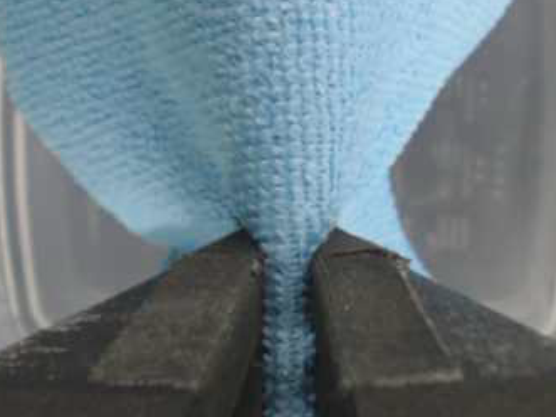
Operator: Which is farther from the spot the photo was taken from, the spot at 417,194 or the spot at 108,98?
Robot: spot at 417,194
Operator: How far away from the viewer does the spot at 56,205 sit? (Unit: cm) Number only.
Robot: 32.2
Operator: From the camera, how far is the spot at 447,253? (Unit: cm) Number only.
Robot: 32.6
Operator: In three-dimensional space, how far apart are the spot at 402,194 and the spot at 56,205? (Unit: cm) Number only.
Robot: 10.4
